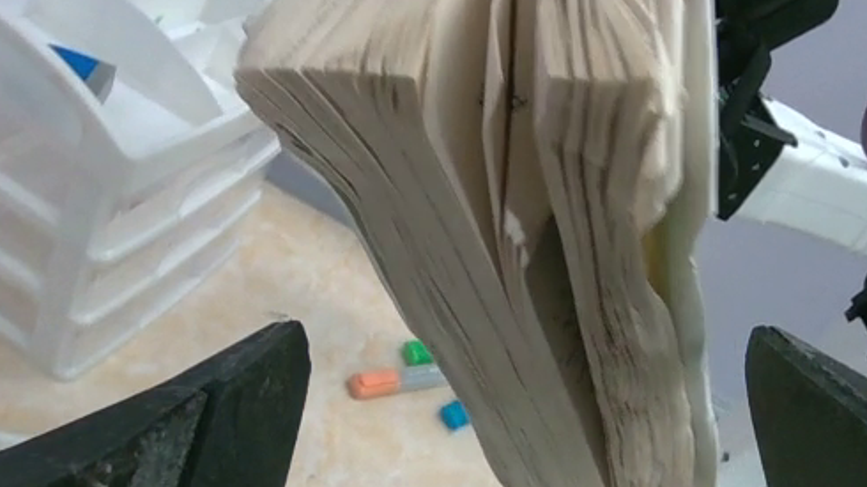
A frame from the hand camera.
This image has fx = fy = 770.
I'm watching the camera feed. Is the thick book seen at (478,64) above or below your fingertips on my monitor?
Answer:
above
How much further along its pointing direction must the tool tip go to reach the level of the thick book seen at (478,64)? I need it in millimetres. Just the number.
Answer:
11
